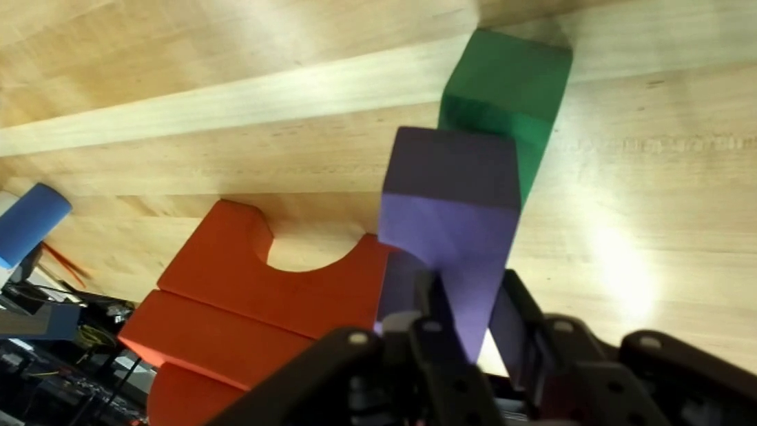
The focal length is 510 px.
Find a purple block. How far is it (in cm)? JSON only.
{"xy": [450, 199], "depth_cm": 13.8}
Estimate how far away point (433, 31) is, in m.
0.186
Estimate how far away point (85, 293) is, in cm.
72.4
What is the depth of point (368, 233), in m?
0.308
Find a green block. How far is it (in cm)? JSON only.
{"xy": [509, 76], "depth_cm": 16.1}
